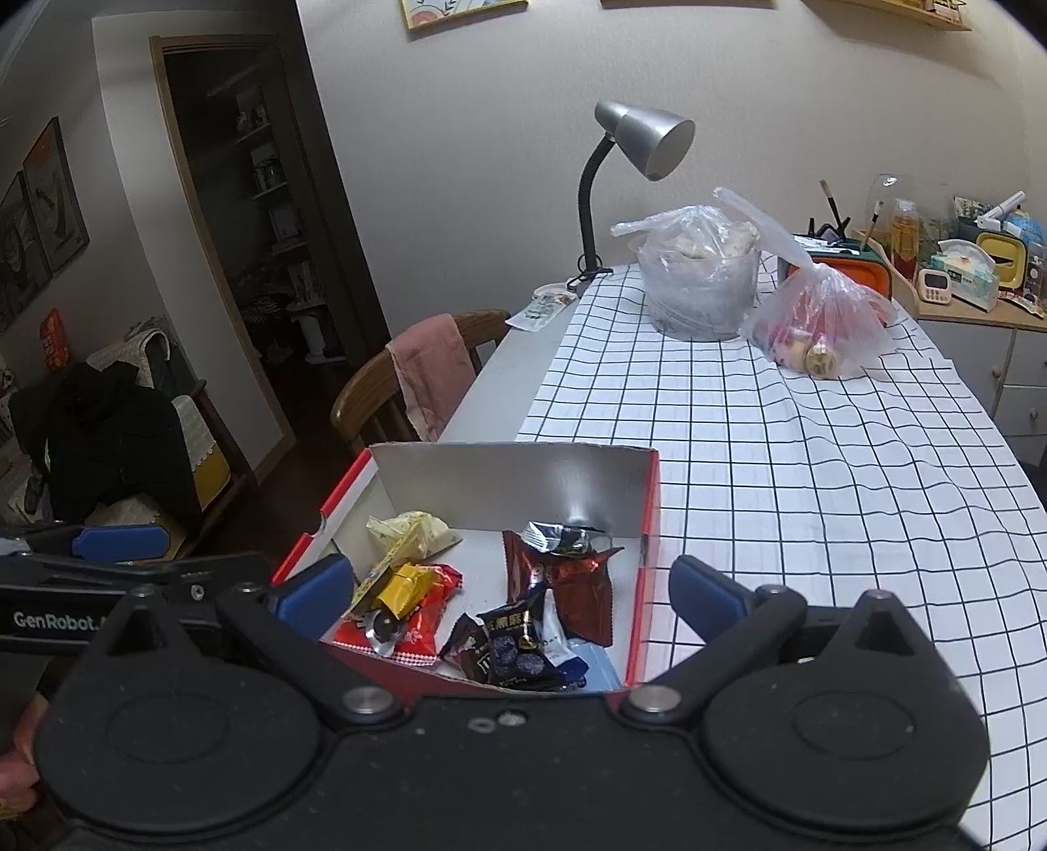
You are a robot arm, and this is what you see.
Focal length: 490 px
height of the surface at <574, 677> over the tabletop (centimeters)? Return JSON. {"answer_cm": 4.2}
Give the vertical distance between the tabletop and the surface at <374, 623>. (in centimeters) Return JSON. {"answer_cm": 3.9}
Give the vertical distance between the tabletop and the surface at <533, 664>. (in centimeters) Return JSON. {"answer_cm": 7.0}
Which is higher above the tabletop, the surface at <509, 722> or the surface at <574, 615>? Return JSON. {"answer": "surface at <509, 722>"}
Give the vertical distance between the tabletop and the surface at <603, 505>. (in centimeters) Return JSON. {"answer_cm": 4.4}
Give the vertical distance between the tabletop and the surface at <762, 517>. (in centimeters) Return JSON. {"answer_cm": 0.0}
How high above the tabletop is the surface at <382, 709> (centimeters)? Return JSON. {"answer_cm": 30.1}
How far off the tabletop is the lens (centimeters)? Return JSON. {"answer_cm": 35.5}
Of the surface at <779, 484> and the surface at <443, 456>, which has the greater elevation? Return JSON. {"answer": "surface at <443, 456>"}
